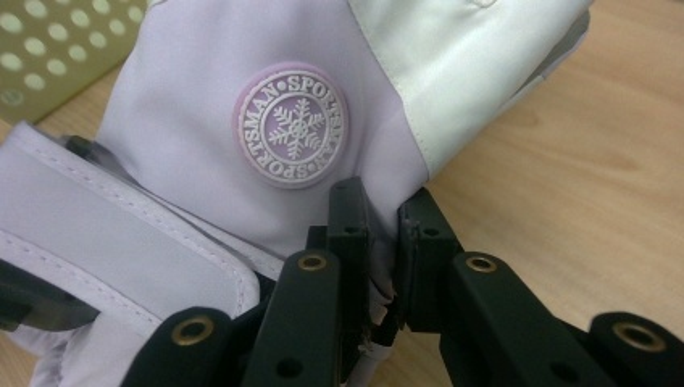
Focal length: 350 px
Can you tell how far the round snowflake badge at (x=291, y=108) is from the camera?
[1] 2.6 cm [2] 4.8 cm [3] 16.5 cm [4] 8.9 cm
4
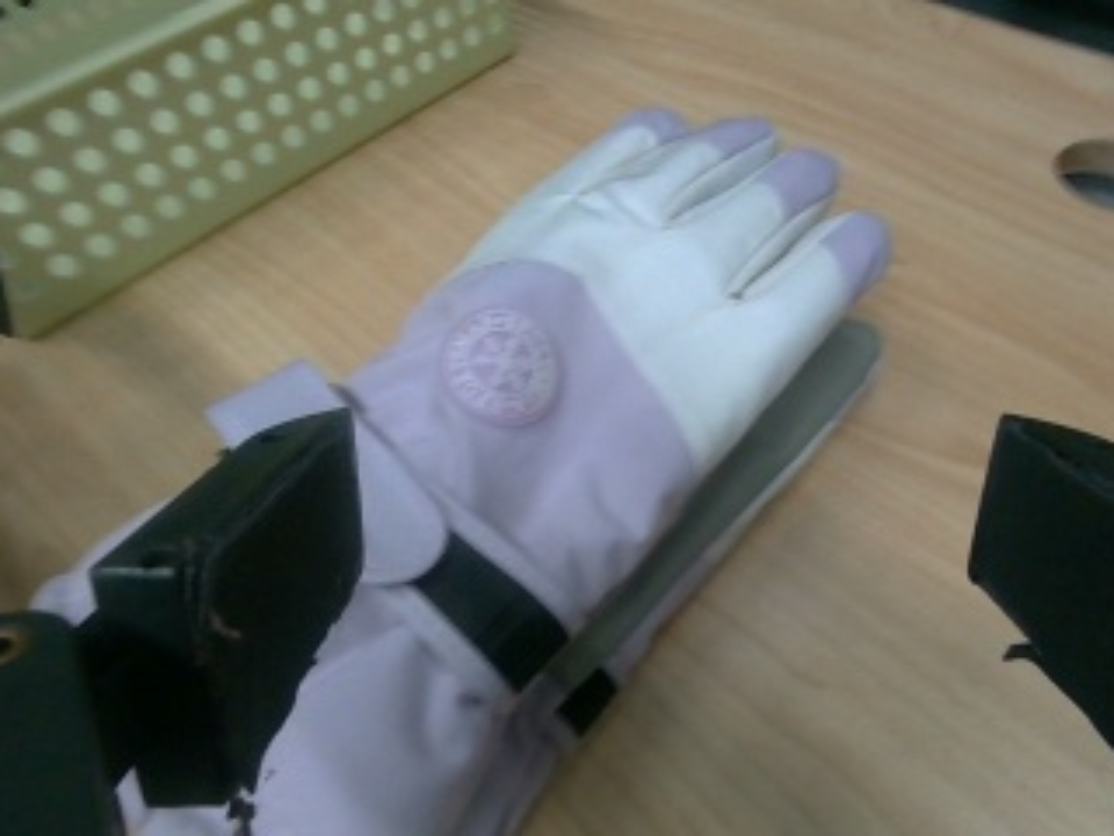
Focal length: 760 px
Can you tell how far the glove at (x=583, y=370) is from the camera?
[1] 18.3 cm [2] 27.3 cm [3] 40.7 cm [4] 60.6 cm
1
